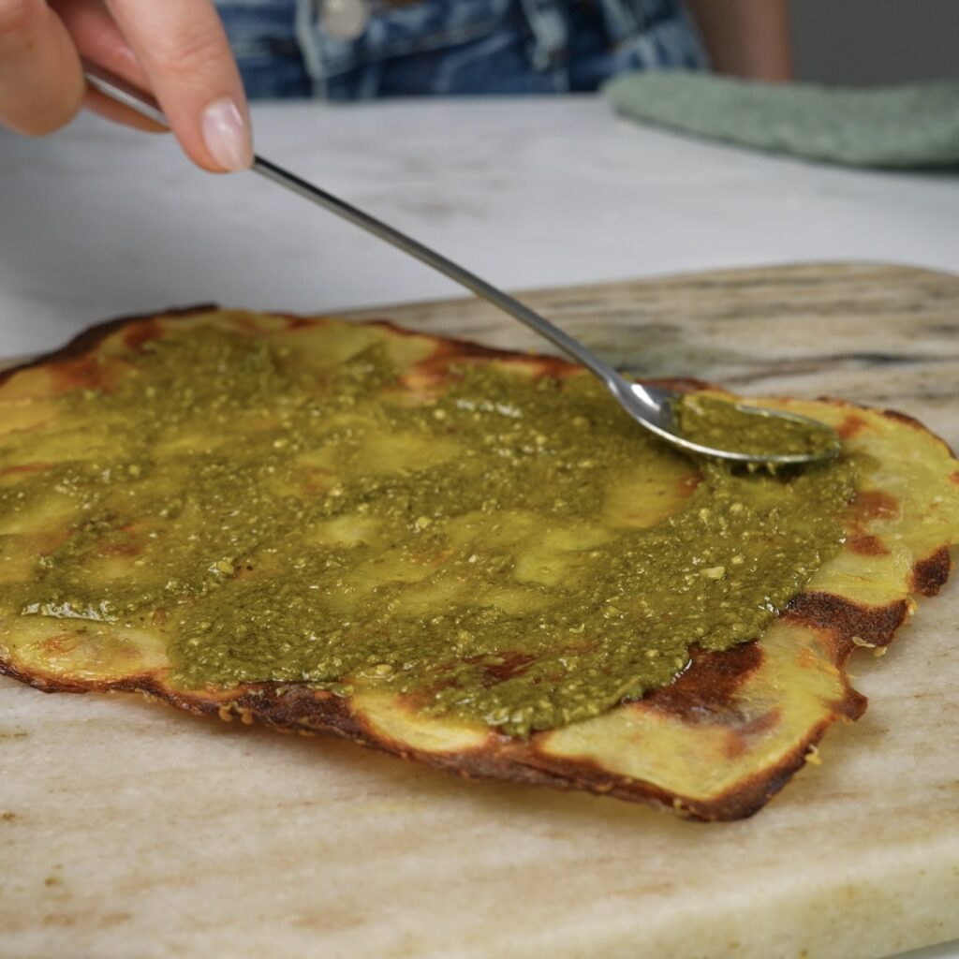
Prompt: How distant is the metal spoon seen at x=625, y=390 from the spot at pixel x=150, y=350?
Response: roughly 10.5 centimetres

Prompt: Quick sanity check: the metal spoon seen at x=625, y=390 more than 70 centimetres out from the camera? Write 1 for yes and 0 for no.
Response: 0

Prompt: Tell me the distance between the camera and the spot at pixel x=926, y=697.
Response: Close to 32.6 centimetres.

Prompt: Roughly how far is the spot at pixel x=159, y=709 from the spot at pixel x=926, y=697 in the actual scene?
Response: Roughly 12.4 centimetres in a straight line.

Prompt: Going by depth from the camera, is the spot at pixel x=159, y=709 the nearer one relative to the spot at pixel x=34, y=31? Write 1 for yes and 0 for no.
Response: 1

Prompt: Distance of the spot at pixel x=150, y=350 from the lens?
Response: Estimated at 43.1 centimetres.

